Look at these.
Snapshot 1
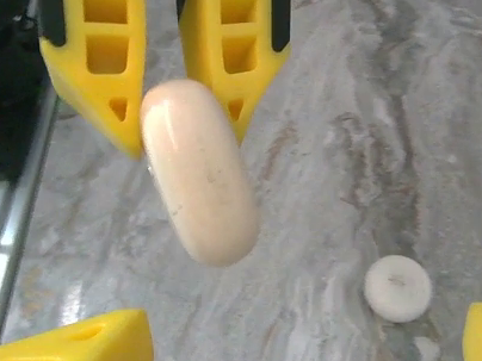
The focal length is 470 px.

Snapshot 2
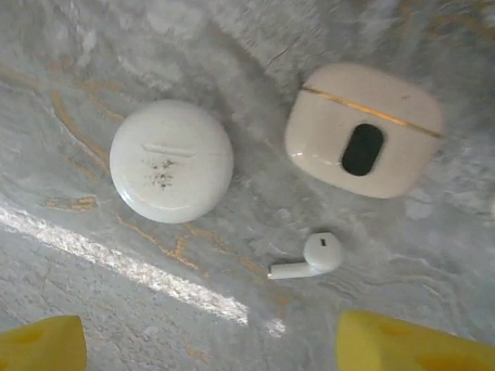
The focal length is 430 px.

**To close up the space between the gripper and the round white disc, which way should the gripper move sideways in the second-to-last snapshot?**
right

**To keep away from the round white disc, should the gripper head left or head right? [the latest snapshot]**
right

